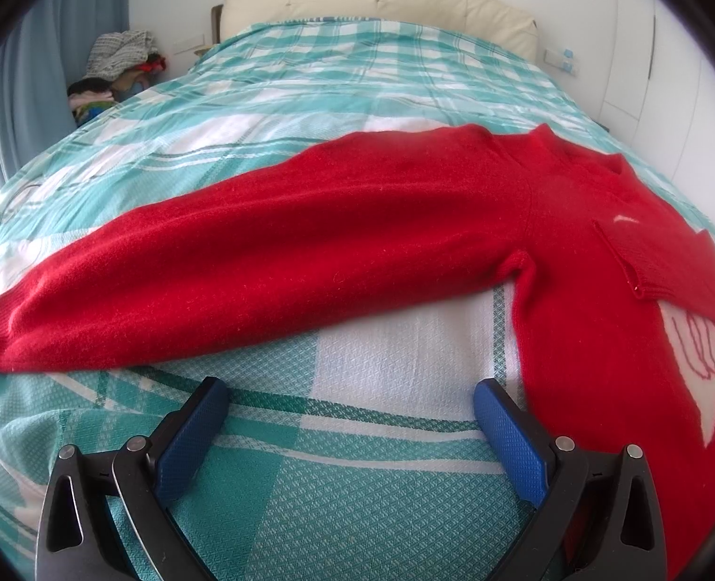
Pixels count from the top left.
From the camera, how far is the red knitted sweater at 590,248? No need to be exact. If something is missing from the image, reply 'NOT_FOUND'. 13 centimeters
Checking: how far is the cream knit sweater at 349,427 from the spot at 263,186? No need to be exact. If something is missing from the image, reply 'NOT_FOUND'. NOT_FOUND
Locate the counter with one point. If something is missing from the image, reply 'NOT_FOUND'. NOT_FOUND
